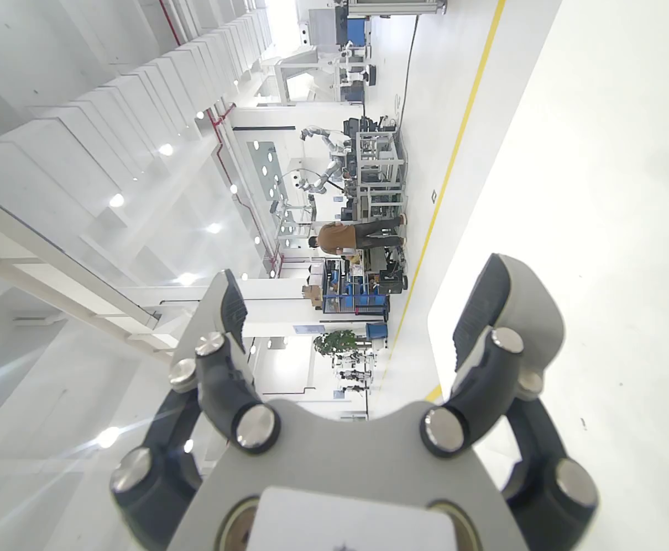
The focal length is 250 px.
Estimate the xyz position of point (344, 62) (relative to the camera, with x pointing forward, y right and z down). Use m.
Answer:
(4.623, 0.216, -4.358)

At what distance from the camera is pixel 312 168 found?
6.094 meters

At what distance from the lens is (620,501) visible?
0.228m

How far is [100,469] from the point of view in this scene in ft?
11.956

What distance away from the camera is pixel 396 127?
395.0 centimetres

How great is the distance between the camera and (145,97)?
3.288m

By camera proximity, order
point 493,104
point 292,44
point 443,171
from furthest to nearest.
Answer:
point 292,44 > point 443,171 > point 493,104

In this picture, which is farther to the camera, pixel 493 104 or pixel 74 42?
pixel 74 42

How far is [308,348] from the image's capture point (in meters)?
7.148

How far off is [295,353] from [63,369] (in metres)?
4.548

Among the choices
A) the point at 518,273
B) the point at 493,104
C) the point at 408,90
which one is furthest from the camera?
the point at 408,90

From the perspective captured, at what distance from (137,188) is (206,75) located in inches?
88.21

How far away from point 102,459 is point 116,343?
4.711 ft

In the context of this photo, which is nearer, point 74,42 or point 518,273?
point 518,273

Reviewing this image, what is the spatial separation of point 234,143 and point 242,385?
6.481 metres

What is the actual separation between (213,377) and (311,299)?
562.8cm

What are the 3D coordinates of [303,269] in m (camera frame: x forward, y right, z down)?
(7.316, -0.854, -0.222)

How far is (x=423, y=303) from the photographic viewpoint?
3.235 m

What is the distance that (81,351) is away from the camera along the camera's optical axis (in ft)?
11.421

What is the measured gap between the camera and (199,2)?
164.96 inches

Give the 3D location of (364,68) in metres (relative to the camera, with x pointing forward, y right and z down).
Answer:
(4.680, 0.620, -4.292)

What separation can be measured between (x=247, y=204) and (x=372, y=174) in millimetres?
3635
